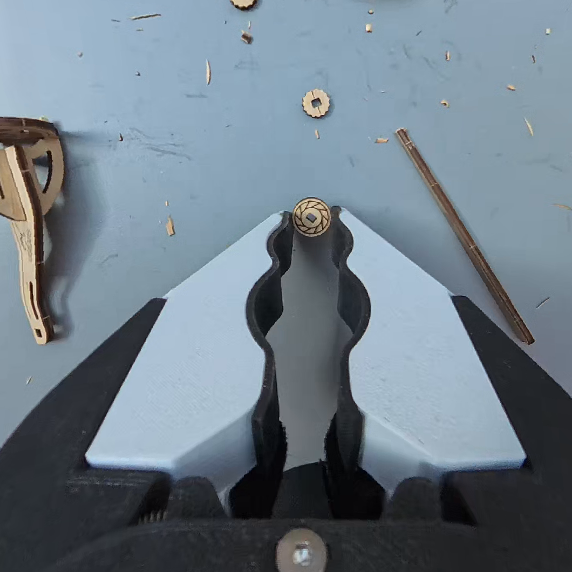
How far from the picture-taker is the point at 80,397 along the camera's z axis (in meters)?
0.078

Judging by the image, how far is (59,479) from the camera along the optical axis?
6.7 cm

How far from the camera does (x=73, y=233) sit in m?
0.161

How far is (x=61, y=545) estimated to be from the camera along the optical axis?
6.0 centimetres

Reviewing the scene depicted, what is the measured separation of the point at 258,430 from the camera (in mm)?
76

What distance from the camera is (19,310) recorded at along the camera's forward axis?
168 mm

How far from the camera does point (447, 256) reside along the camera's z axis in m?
0.162

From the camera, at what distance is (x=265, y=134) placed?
0.151m
